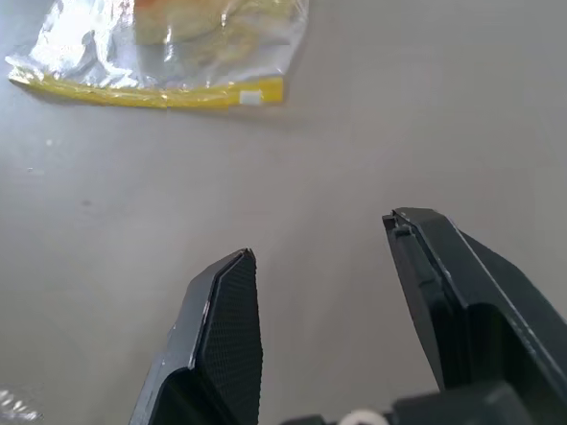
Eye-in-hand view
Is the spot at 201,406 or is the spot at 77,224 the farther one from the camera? spot at 77,224
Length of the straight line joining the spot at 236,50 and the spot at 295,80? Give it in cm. 3.8
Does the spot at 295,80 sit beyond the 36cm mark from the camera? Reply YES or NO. NO
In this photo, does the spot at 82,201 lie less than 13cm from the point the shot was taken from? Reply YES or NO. NO
